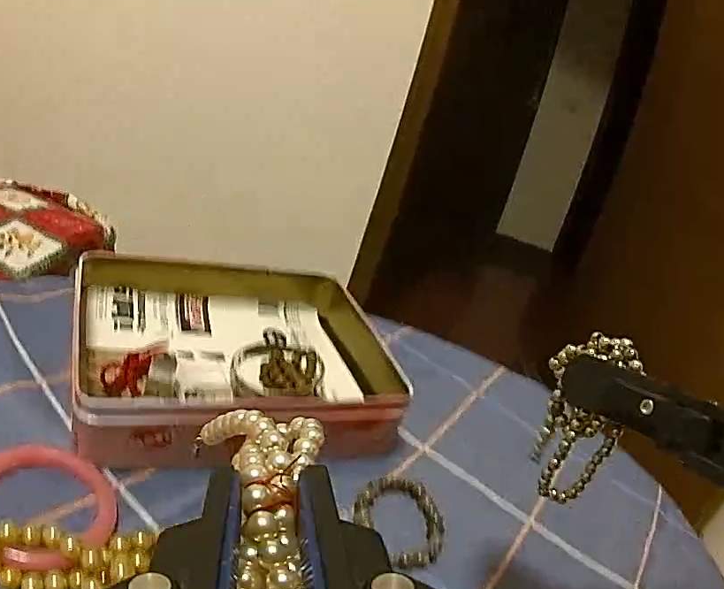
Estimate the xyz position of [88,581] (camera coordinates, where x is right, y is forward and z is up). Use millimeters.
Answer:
(-107, 177, -116)

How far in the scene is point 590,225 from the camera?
3267mm

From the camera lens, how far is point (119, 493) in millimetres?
242

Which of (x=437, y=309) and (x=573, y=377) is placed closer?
(x=573, y=377)

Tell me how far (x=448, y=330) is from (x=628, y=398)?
6.278ft

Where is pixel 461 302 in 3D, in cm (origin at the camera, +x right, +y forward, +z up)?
(44.2, 237.7, -3.3)

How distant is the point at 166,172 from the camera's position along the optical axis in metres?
1.379

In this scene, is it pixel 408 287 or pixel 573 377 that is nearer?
pixel 573 377

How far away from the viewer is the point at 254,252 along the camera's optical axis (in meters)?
1.509

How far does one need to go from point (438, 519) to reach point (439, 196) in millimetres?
2948

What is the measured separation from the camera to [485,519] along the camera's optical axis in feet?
1.021

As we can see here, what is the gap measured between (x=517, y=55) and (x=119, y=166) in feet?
7.747

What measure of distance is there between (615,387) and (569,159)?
328.8 centimetres

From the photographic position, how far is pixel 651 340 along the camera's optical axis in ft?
4.391

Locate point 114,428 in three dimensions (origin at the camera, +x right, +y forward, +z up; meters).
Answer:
(-0.120, 0.240, -0.065)

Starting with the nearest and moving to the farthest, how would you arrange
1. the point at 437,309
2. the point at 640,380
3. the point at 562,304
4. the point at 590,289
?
the point at 640,380, the point at 590,289, the point at 562,304, the point at 437,309

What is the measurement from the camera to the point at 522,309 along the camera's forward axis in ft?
8.503

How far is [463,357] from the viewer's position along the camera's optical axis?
1.559ft

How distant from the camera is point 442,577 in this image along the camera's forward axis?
0.856ft

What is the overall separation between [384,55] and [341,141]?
10.16 inches

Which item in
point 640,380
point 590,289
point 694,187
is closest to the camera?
point 640,380

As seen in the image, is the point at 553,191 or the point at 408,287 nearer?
the point at 408,287
